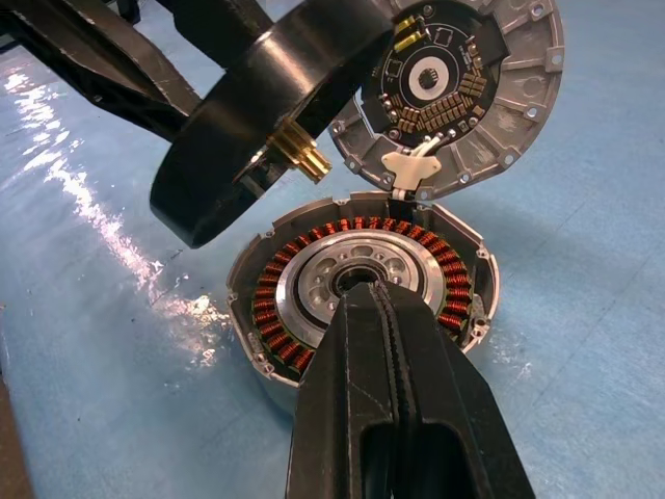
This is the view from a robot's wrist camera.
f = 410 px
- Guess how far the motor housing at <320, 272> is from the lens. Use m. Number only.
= 0.161
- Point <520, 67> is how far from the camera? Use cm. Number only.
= 14.4
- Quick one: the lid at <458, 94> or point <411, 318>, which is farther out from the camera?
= lid at <458, 94>
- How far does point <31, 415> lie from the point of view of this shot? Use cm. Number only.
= 17.0
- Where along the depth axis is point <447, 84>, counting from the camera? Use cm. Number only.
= 16.2
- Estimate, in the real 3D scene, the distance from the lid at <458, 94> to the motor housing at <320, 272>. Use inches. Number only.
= 3.5
